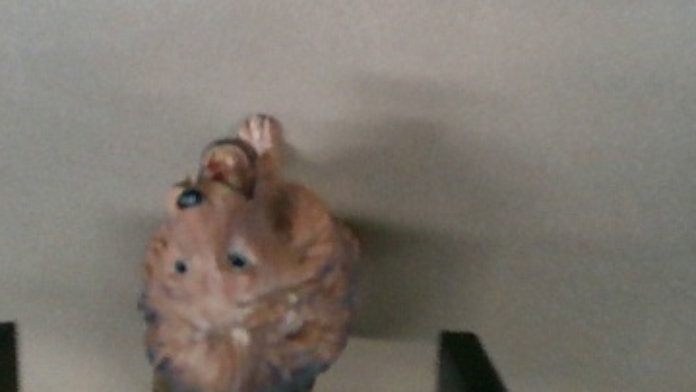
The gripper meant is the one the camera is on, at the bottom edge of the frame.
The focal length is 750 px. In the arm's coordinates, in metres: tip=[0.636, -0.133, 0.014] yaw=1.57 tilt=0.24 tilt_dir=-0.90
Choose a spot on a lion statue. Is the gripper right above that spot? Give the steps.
Lion statue: at (235, 319)
Spot straight below the gripper: (228, 378)
Error right in the image ~ 0.014 m
Error up in the image ~ 0.040 m
Image right, in the arm's axes = (cos(yaw), sin(yaw)) = (cos(1.57), sin(1.57)) = (0.001, 1.000)
Image up, in the arm's axes = (-sin(yaw), cos(yaw)) = (-1.000, 0.001)
Move = error right * image right + error up * image up = 0.014 * (0.001, 1.000) + 0.040 * (-1.000, 0.001) = (-0.040, 0.014) m
New position = tip + move = (0.636, -0.133) + (-0.040, 0.014) = (0.596, -0.119) m
Distance to move = sqrt((-0.040)**2 + 0.014**2) = 0.042 m
Lined up (within 0.02 m)? 0.042 >= 0.02, so no
